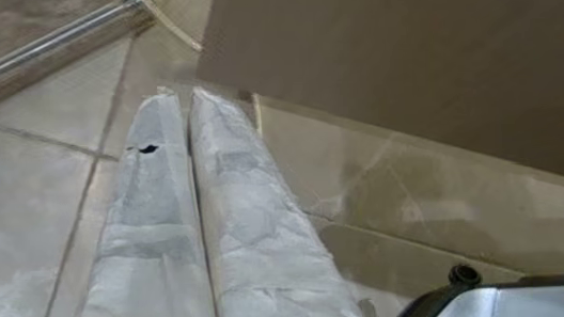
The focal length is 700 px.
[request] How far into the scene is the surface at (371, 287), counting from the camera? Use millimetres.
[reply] 744mm
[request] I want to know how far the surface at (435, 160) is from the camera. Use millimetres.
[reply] 813mm
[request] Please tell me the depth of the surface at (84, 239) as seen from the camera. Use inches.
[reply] 28.0in
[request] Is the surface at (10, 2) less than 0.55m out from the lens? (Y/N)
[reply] N
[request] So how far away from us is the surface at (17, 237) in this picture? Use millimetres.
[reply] 695mm
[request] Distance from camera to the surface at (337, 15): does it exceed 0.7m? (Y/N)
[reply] N
